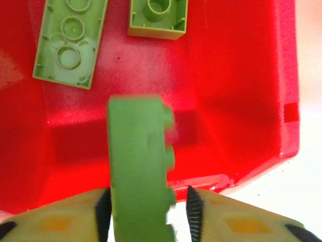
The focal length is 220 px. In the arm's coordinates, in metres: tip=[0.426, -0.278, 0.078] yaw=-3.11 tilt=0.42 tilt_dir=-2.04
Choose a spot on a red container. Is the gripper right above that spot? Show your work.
Red container: pixel (232, 67)
Spot straight below the gripper: (149, 199)
Error right in the picture ≈ 0.042 m
Error up in the picture ≈ 0.057 m
Picture right, in the arm's axes = (cos(yaw), sin(yaw)) = (cos(-3.11), sin(-3.11)) = (-1.000, -0.032)
Picture up, in the arm's axes = (-sin(yaw), cos(yaw)) = (0.032, -1.000)
Move = error right · picture right + error up · picture up = 0.042 · (-1.000, -0.032) + 0.057 · (0.032, -1.000) = (-0.040, -0.058) m
Target = tip + move = (0.426, -0.278) + (-0.040, -0.058) = (0.386, -0.336) m
Length of the move = √((-0.040)² + (-0.058)²) = 0.070 m
Lined up (within 0.02 m)? 0.070 ≥ 0.02, so no
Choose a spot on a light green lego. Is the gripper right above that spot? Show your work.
Light green lego: pixel (138, 175)
Spot straight below the gripper: (149, 199)
Error right in the picture ≈ -0.008 m
Error up in the picture ≈ 0.018 m
Picture right, in the arm's axes = (cos(yaw), sin(yaw)) = (cos(-3.11), sin(-3.11)) = (-1.000, -0.032)
Picture up, in the arm's axes = (-sin(yaw), cos(yaw)) = (0.032, -1.000)
Move = error right · picture right + error up · picture up = -0.008 · (-1.000, -0.032) + 0.018 · (0.032, -1.000) = (0.009, -0.018) m
Target = tip + move = (0.426, -0.278) + (0.009, -0.018) = (0.435, -0.296) m
Length of the move = √(0.009² + (-0.018)²) = 0.02012 m
Lined up (within 0.02 m)? 0.02012 ≥ 0.02, so no
